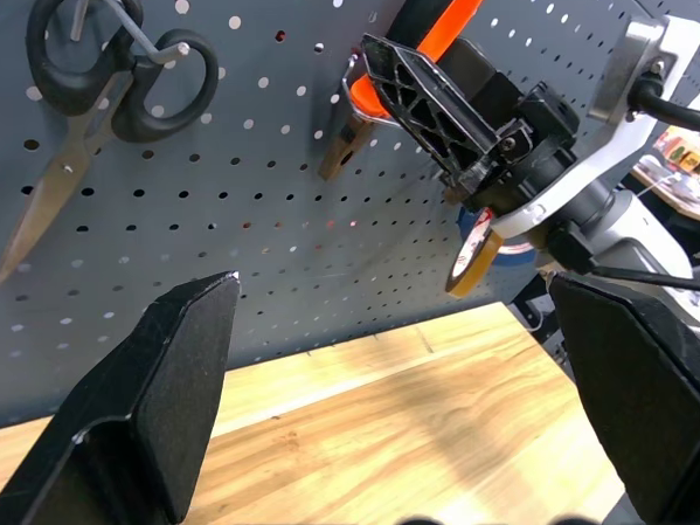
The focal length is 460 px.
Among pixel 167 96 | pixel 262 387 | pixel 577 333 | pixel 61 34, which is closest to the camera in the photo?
pixel 577 333

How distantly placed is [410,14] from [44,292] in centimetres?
24.1

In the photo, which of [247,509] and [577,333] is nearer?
[577,333]

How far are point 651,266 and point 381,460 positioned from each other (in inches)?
10.78

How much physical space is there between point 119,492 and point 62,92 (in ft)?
0.482

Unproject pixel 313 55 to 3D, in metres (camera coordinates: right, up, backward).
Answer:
(-0.019, 0.106, -0.234)

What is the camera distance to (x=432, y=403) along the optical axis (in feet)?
1.565

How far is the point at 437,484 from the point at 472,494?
0.037 m

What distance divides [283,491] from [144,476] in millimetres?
312

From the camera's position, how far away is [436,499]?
1.288 feet

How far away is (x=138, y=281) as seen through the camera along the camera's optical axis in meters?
0.274

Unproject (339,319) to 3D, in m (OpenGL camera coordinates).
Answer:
(-0.010, -0.056, -0.446)

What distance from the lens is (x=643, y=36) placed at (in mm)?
182

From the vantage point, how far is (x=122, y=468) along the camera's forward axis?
0.205 ft

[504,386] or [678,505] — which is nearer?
[678,505]

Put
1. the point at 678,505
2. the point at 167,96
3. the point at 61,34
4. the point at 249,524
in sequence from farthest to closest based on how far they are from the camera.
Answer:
the point at 249,524 → the point at 167,96 → the point at 61,34 → the point at 678,505

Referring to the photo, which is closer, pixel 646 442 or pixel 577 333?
pixel 646 442

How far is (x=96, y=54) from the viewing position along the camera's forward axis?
17.1 cm

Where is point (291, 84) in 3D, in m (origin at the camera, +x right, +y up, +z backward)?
(-0.031, 0.093, -0.240)

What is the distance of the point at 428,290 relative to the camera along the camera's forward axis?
51.6 cm

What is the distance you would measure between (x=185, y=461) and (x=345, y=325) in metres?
0.389

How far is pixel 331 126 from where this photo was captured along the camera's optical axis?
27.4cm

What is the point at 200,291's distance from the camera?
0.086 meters
